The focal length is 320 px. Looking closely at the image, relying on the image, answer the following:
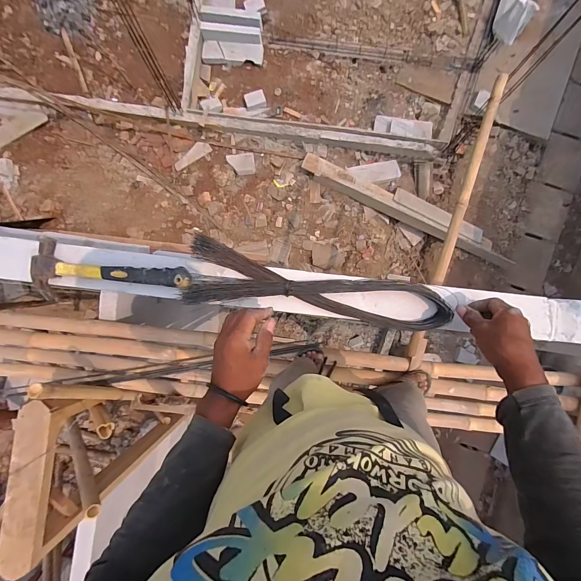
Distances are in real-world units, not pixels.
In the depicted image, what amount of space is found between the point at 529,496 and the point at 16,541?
1.467m

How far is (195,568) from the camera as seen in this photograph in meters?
0.175

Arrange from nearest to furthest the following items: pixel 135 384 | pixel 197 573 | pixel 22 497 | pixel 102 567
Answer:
pixel 197 573
pixel 102 567
pixel 22 497
pixel 135 384

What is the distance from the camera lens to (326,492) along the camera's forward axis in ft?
0.776

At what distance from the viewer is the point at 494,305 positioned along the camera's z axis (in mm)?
458

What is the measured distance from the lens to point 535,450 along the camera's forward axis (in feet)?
1.090

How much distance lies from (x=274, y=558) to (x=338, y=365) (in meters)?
1.141

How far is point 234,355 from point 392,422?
0.253 m

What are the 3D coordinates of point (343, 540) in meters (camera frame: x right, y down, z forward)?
(0.033, 0.155, 0.192)

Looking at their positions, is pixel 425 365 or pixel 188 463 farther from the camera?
pixel 425 365

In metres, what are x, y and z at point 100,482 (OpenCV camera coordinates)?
(-0.870, 0.888, 1.465)

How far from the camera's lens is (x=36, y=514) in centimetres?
105.1

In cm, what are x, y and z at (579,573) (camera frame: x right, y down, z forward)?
(25.5, 25.0, 26.7)

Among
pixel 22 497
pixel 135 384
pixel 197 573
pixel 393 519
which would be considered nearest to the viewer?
pixel 197 573

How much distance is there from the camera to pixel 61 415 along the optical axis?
110.3 centimetres

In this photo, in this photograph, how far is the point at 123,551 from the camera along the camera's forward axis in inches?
12.26

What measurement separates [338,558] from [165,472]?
0.242 m

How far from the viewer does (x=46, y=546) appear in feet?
3.670

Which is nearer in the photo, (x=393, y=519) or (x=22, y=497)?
(x=393, y=519)

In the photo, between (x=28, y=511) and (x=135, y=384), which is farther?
(x=135, y=384)

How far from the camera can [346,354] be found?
4.215ft

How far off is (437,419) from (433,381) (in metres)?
0.154

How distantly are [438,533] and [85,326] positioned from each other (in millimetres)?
1507
